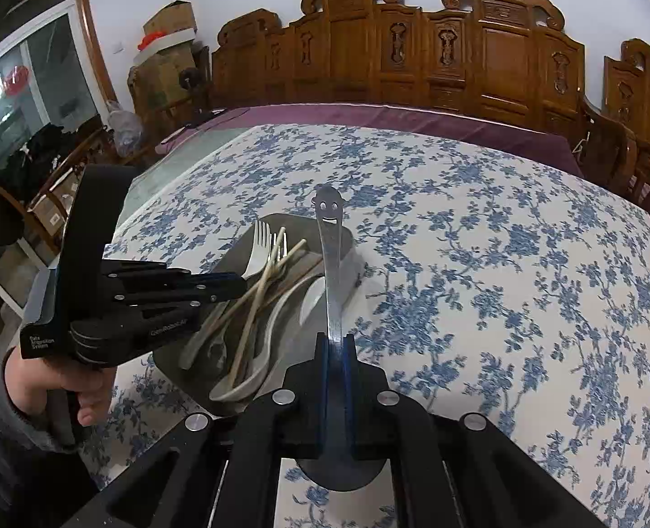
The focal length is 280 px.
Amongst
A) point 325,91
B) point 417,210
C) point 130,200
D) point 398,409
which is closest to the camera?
point 398,409

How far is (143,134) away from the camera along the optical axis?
1.416 metres

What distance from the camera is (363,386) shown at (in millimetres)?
86

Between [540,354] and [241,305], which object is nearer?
[540,354]

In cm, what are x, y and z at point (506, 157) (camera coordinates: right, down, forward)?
(35.9, -21.7, 44.3)

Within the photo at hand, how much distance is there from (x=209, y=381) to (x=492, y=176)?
1.652ft

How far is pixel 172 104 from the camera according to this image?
140.0cm

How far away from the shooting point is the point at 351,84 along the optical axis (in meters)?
1.130

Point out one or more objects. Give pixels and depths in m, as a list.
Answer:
- smiley-face handle (330, 240): 0.149 m

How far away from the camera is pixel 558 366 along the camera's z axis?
7.17 inches

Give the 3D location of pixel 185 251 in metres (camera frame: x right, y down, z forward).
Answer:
(-0.213, -0.020, 0.390)

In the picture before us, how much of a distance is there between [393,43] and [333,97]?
415 millimetres

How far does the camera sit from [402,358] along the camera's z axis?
0.229 metres

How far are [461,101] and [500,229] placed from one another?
91.9cm

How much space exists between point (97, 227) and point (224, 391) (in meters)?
0.173

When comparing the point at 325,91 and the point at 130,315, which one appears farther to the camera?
the point at 325,91

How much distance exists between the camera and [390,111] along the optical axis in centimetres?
99.3

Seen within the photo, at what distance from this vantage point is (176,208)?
49.7 centimetres
